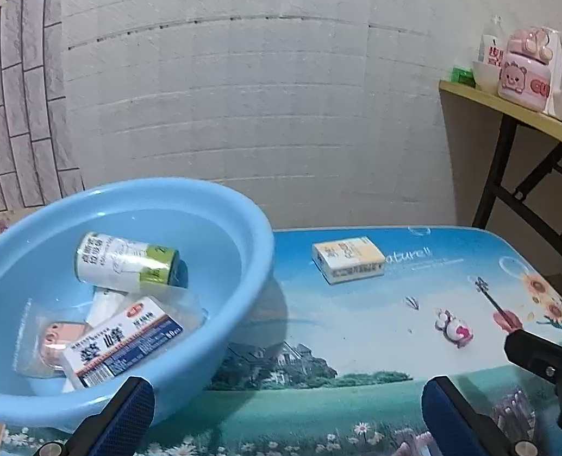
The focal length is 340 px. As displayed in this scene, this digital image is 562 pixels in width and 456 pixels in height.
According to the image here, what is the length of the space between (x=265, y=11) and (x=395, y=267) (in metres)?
0.606

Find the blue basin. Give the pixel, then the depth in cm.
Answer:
(17, 373), 18.2 cm

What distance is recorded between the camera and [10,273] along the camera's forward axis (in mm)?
222

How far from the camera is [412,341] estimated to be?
255mm

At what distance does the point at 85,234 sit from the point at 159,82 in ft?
1.734

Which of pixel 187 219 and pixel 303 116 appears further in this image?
pixel 303 116

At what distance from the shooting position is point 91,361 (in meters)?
0.158

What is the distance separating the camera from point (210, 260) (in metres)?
0.283

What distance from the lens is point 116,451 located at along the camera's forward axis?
6.7cm

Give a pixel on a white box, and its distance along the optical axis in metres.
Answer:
(126, 346), 0.172 metres

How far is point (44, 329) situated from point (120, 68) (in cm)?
64.3

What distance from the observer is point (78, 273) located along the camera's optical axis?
0.259 m

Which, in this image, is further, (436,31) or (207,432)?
(436,31)

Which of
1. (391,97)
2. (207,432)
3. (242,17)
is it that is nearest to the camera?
(207,432)

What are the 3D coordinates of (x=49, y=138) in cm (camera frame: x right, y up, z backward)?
(-58.1, 25.4, -68.2)

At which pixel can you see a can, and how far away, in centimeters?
(126, 261), 26.4 centimeters

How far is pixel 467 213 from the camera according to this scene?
36.70 inches

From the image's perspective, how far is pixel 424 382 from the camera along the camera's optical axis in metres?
0.216

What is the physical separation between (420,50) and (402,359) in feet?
2.438

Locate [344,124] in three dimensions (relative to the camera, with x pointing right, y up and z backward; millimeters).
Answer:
(149, 255, -772)
